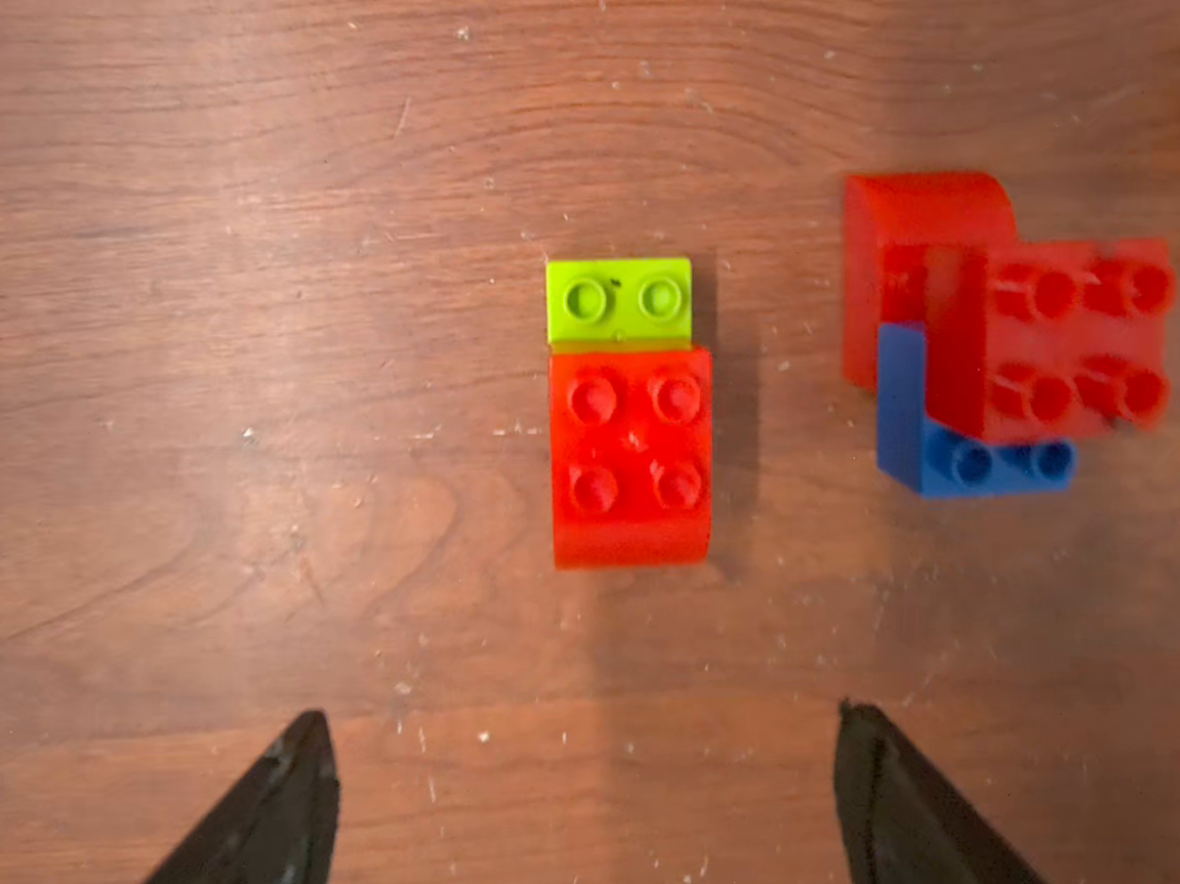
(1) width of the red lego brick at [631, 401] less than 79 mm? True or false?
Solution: True
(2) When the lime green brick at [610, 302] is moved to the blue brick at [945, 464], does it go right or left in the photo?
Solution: right
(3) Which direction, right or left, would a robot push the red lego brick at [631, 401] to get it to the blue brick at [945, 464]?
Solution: right
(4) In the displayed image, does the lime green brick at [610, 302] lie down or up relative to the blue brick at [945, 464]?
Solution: up
